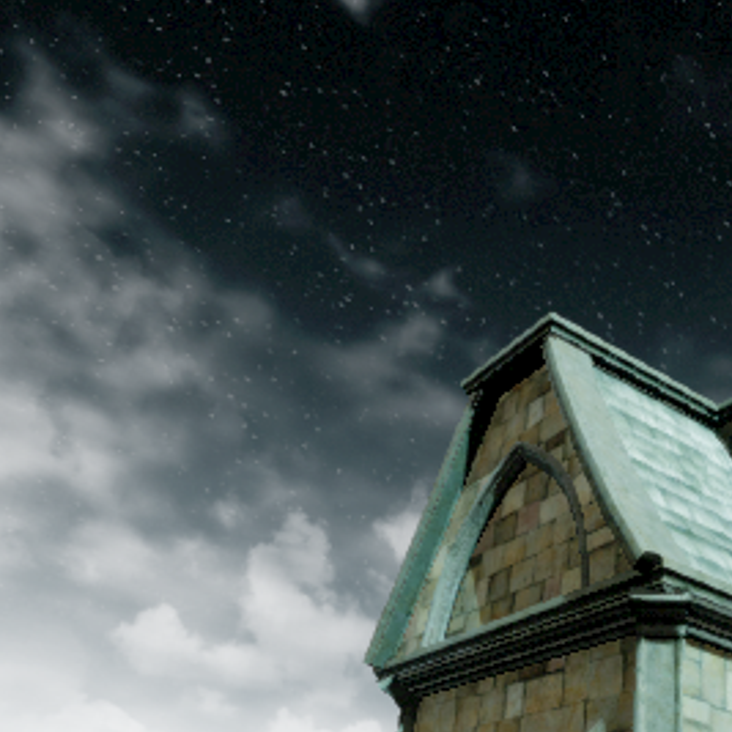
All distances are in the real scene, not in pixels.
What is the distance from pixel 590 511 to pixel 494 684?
2.93m

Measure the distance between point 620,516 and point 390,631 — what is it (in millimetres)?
5796

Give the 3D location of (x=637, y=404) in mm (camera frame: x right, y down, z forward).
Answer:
(4160, 668, 12844)

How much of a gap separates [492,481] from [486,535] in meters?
0.89

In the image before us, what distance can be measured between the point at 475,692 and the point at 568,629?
8.05 feet

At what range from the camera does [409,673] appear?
13.2 meters

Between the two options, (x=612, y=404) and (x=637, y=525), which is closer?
(x=637, y=525)

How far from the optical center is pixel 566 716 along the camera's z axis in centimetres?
981

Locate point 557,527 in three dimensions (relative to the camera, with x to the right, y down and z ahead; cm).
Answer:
(269, 232, 1169)

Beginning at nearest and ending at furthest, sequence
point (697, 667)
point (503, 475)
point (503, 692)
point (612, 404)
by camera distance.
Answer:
point (697, 667), point (503, 692), point (612, 404), point (503, 475)

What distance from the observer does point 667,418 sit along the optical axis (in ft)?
42.8

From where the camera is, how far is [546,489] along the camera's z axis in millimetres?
12390

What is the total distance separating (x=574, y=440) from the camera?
36.2 feet

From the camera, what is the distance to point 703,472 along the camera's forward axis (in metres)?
12.3

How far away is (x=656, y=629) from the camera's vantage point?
884 centimetres

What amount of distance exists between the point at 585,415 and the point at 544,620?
108 inches

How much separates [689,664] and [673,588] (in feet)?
3.37

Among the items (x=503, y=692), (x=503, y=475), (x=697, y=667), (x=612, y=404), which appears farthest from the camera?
(x=503, y=475)

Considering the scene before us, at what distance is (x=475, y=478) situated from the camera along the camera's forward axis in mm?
13965

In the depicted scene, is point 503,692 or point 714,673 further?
point 503,692

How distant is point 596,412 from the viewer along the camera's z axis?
37.8 feet

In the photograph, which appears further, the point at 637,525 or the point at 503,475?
the point at 503,475

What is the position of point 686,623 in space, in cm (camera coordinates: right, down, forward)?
(356, 291, 896)
